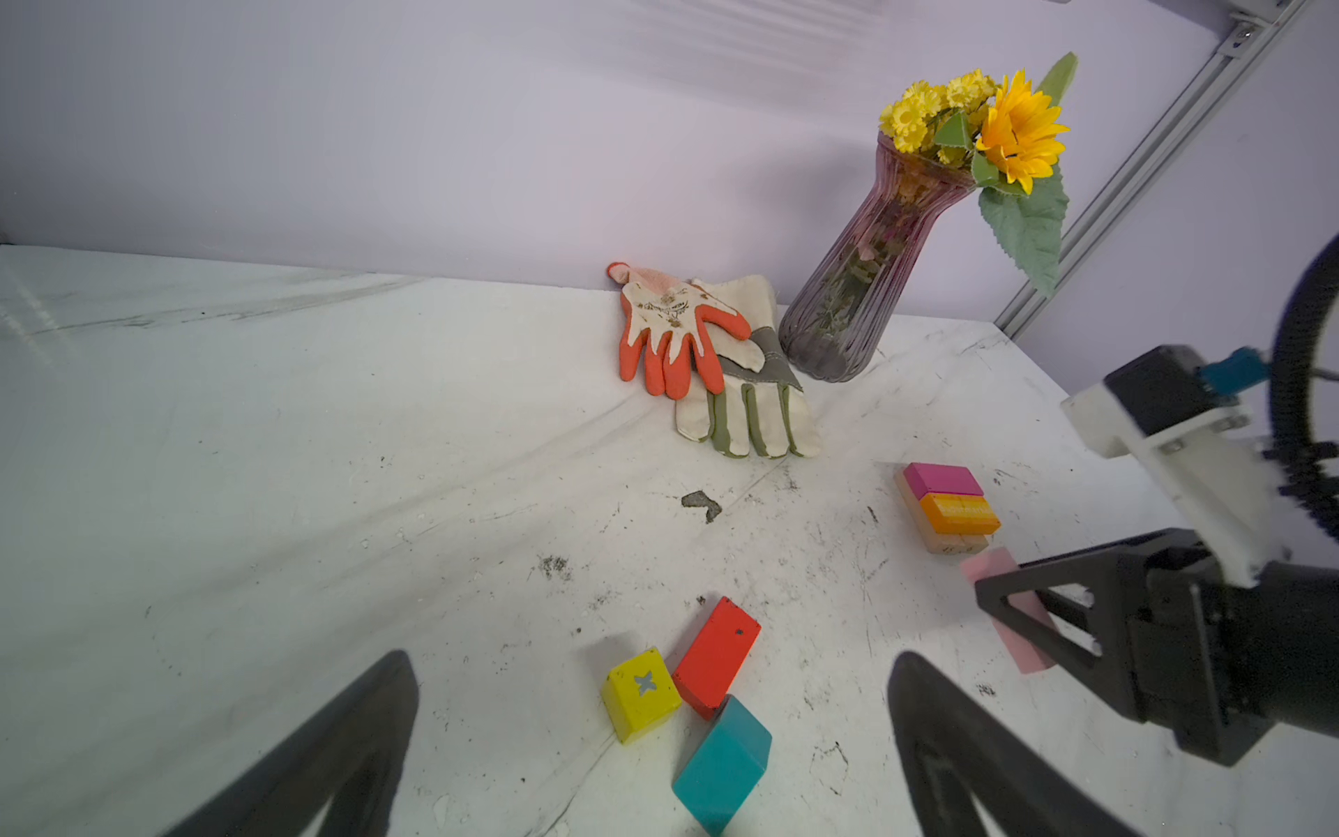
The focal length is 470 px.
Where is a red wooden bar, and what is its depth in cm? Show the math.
Location: (717, 651)
Edges: (688, 703), (745, 612)
Size in pixels = sqrt((745 - 688)**2 + (703 - 612)**2) = 107 px
True size ~ 6.1 cm
Depth = focal length * true size / size in pixels = 470 * 6.1 / 107 = 26.8 cm
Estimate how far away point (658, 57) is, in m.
0.420
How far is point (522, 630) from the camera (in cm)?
27.6
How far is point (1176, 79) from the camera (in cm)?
54.9
